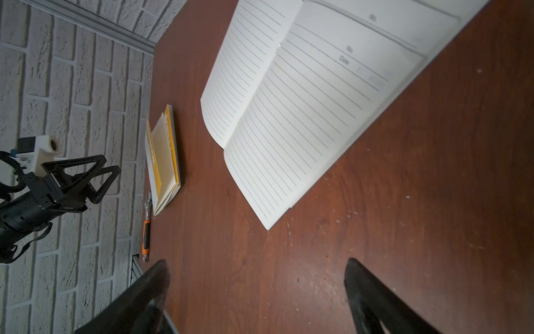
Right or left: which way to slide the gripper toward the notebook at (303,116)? Right.
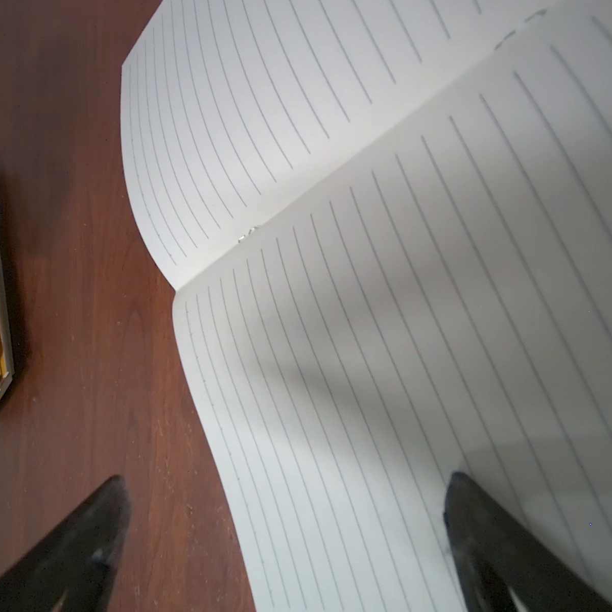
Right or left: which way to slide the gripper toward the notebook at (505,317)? Right.
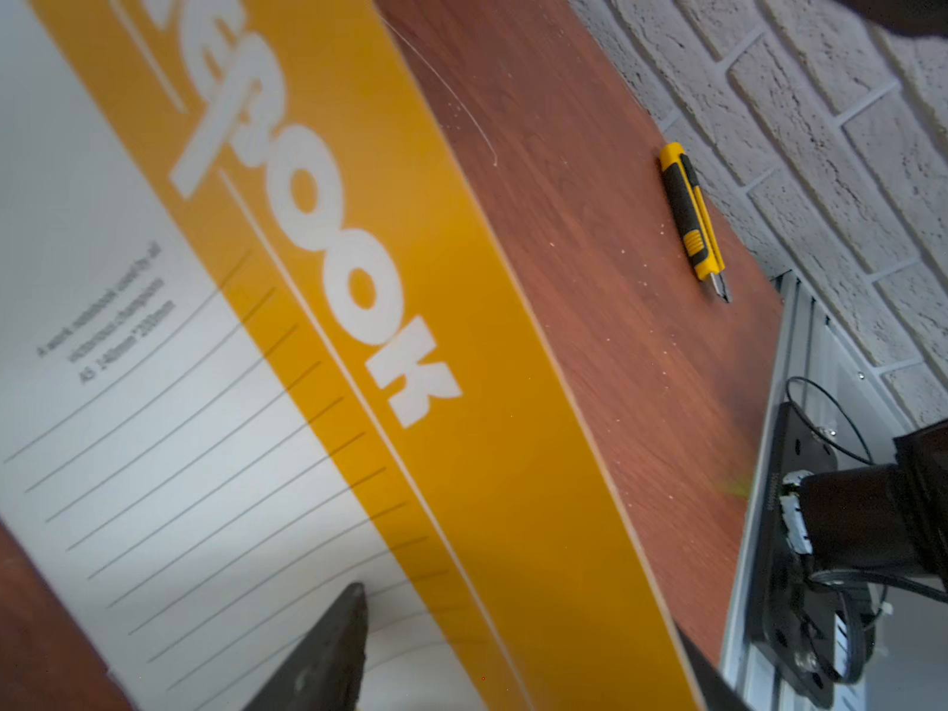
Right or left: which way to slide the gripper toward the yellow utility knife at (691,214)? Right.
